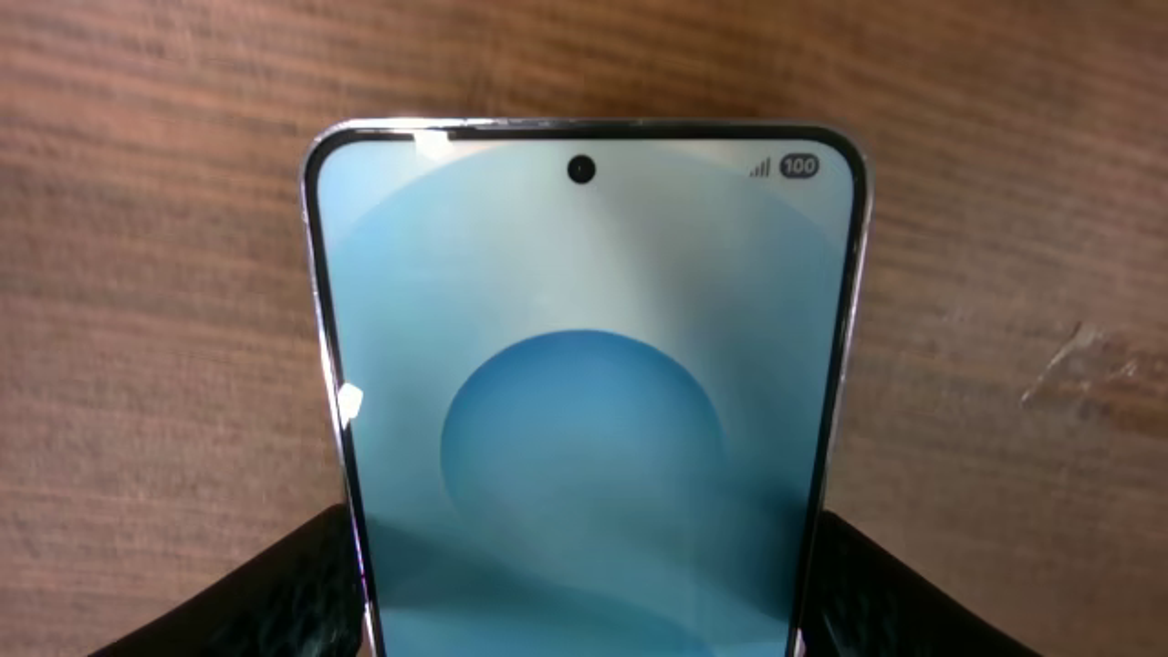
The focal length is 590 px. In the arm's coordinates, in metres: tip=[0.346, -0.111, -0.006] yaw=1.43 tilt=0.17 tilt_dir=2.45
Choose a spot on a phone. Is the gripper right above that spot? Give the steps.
Phone: pixel (584, 402)
Where the gripper would land: (578, 539)
Gap right in the picture ≈ 0.000 m
Gap up in the picture ≈ 0.028 m
Picture right, in the arm's axes = (cos(yaw), sin(yaw)) = (cos(1.43), sin(1.43)) = (0.140, 0.990)
Picture up, in the arm's axes = (-sin(yaw), cos(yaw)) = (-0.990, 0.140)
Move = gap right * picture right + gap up * picture up = 0.000 * (0.140, 0.990) + 0.028 * (-0.990, 0.140) = (-0.028, 0.004) m
Goal = tip + move = (0.346, -0.111) + (-0.028, 0.004) = (0.318, -0.107) m
Distance to move = sqrt((-0.028)^2 + 0.004^2) = 0.028 m
Lined up (within 0.02 m)? 0.028 >= 0.02, so no
